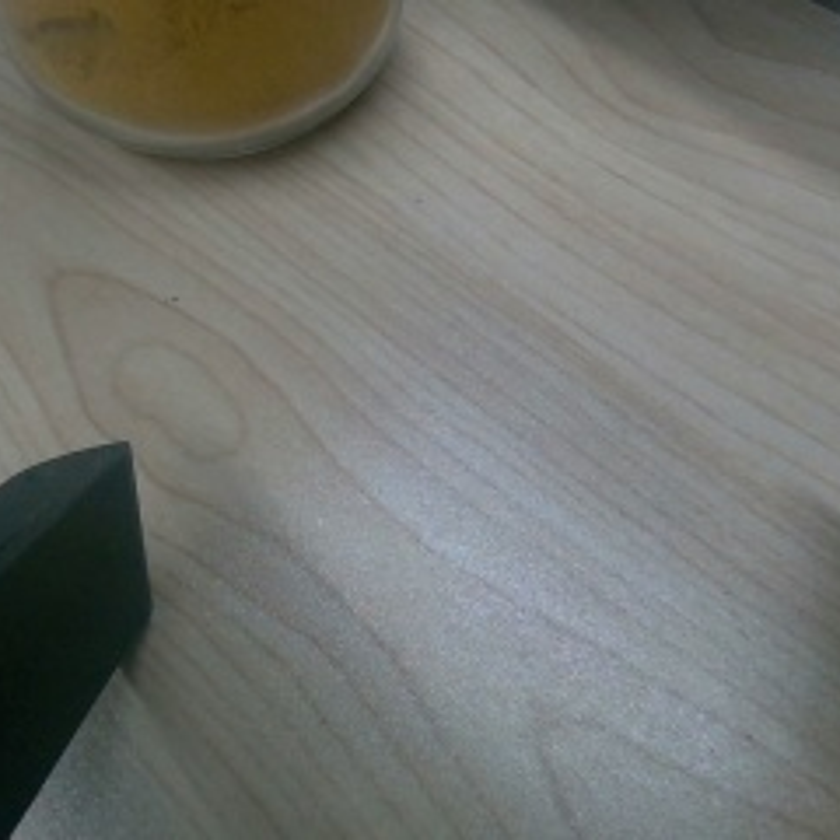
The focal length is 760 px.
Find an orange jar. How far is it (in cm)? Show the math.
Position in the image: (201, 78)
Edge pixels: (33, 78), (369, 78)
Size in the image = 369 - 33 = 336 px
Real size ≈ 4.7 cm
Depth = focal length × real size / size in the image = 760 × 4.7 / 336 = 10.6 cm
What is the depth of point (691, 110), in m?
0.12
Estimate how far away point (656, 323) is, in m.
0.10
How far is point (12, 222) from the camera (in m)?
0.11
